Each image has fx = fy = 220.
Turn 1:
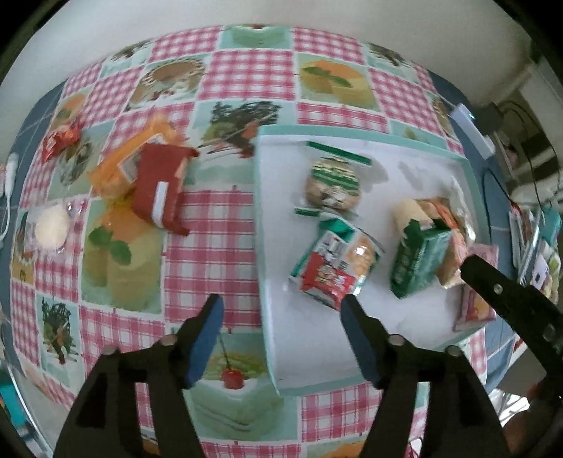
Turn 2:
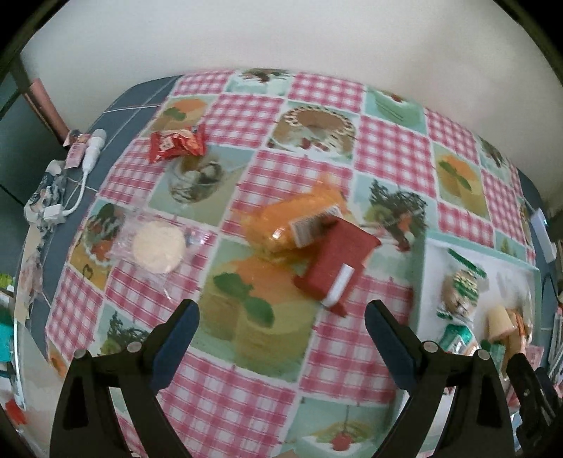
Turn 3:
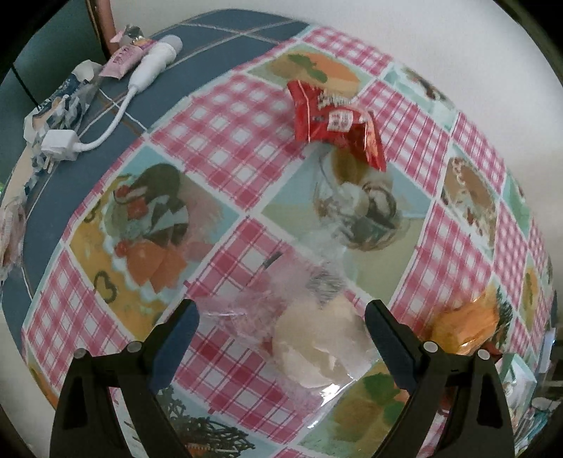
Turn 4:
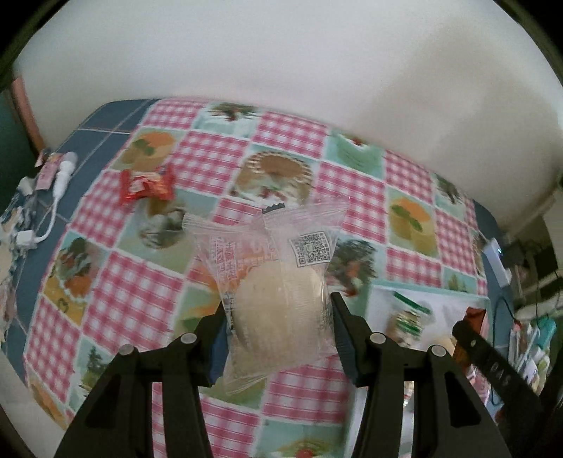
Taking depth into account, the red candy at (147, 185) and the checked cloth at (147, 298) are 14.6 cm apart.
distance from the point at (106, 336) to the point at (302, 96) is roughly 50.1 cm
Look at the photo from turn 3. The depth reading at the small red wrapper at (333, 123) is 12.8 cm.
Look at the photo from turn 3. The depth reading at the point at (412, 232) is 15.6 cm.
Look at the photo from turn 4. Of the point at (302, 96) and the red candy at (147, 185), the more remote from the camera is the point at (302, 96).
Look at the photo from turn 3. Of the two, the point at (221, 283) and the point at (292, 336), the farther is the point at (221, 283).
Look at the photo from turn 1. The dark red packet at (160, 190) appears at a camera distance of 15.2 cm.
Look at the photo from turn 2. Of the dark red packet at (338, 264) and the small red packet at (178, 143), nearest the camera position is the dark red packet.
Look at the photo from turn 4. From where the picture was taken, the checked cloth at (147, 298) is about 21.2 cm away.
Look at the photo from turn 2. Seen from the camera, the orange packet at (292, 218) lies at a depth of 18.0 cm.
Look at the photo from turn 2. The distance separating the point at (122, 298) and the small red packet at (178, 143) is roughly 20.4 cm.
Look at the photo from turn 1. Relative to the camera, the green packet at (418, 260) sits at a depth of 14.9 cm.
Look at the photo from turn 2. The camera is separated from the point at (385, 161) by 24.9 cm.
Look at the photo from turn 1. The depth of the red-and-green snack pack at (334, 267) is 15.9 cm.
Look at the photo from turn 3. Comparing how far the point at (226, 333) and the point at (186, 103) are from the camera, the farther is the point at (186, 103).
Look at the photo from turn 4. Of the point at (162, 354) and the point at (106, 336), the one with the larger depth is the point at (106, 336).
